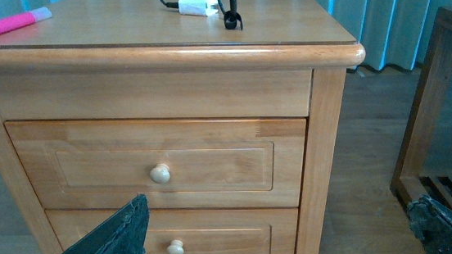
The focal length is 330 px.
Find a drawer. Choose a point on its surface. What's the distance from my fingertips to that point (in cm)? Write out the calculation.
Where the fingertips would meet: at (274, 203), depth: about 10.0 cm
Drawer: at (243, 163), depth: about 43.1 cm
Forward = object depth - fingertip depth = 43.1 - 10.0 = 33.1 cm
Right of the fingertips: about -1.4 cm
Down from the fingertips: about 2.1 cm
Distance = sqrt(forward^2 + right^2 + down^2) = sqrt(33.1^2 + (-1.4)^2 + 2.1^2) = 33.2 cm
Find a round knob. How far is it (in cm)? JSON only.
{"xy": [160, 174], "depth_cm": 41.5}
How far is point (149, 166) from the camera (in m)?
0.43
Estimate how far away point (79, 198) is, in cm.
46.2
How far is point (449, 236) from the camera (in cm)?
8.4
